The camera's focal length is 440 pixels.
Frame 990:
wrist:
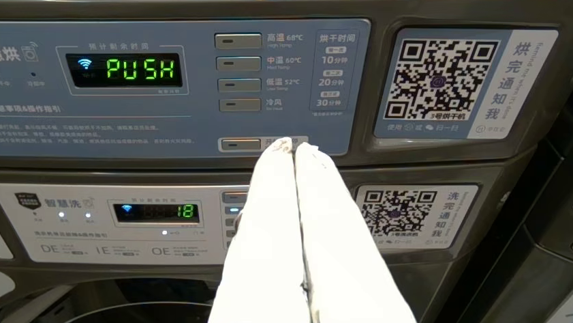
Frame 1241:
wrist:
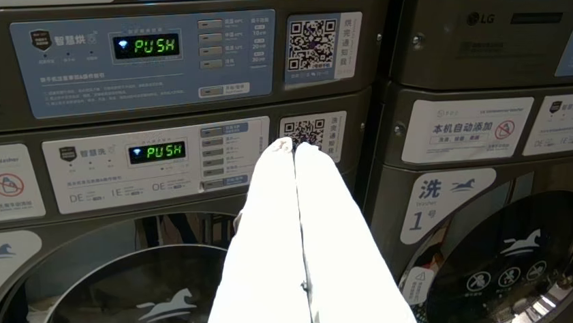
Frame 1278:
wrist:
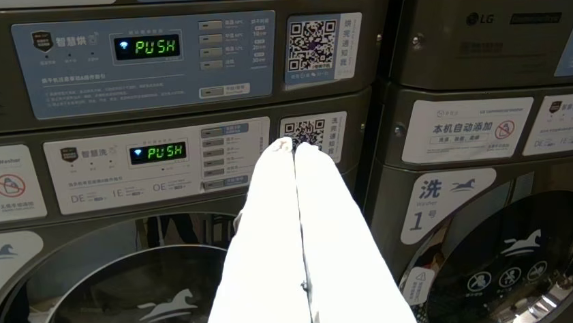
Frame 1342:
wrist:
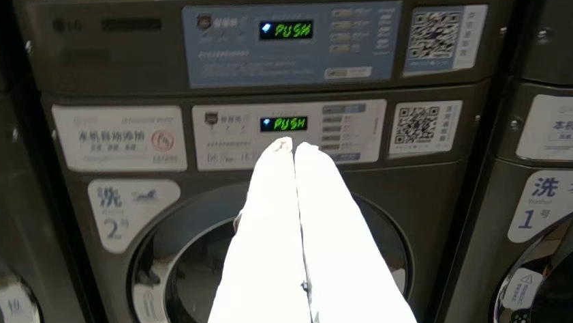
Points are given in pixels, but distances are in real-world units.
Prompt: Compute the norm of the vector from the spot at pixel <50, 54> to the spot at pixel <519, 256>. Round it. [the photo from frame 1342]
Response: 84 centimetres

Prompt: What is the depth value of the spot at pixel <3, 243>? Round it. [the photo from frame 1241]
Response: 54 centimetres

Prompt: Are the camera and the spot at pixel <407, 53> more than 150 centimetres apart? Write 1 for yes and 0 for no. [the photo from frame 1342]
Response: 0

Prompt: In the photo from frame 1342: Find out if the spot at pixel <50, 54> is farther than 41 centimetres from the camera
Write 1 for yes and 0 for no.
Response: 1

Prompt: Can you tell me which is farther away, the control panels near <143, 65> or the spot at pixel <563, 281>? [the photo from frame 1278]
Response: The spot at pixel <563, 281>

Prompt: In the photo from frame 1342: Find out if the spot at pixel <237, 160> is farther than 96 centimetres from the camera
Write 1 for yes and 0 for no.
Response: 0

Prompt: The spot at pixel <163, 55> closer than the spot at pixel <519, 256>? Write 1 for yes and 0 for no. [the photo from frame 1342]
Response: 1

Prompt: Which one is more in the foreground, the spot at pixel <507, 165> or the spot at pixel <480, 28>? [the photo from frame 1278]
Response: The spot at pixel <480, 28>

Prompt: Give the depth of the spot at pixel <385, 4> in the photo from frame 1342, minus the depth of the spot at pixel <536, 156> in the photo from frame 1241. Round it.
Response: -18 centimetres

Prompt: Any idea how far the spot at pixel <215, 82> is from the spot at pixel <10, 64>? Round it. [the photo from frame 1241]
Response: 22 centimetres

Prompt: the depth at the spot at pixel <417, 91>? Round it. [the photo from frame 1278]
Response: 66 centimetres

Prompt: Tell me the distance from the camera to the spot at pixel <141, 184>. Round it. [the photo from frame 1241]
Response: 57 centimetres

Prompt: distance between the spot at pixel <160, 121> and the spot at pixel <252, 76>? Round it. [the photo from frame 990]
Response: 7 centimetres

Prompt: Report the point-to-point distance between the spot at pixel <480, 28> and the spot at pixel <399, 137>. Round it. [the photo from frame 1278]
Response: 18 centimetres

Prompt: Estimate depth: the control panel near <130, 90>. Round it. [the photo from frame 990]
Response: 28 centimetres

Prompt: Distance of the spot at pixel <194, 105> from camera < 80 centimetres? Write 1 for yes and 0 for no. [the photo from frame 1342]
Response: 1

